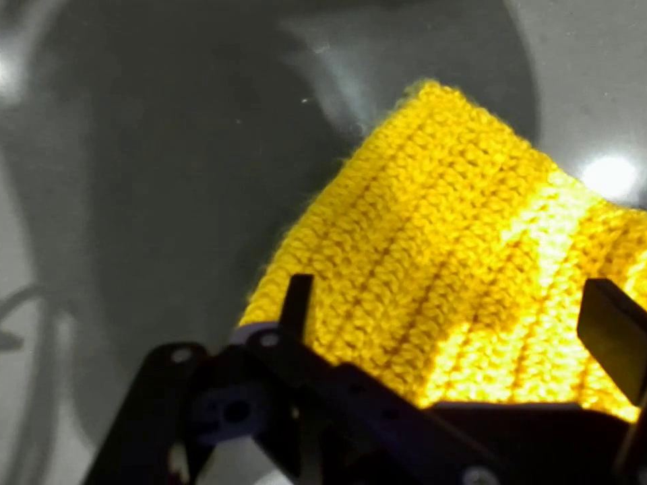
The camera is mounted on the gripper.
(1) Need the closer of the yellow cloth at pixel (399, 223) and the point at (203, 81) to the camera.
Solution: the yellow cloth at pixel (399, 223)
(2) I'd like the distance from the camera to the point at (368, 81). [cm]
Solution: ~24.1 centimeters
(3) closer one? the point at (564, 215) / the point at (456, 438)
Solution: the point at (456, 438)
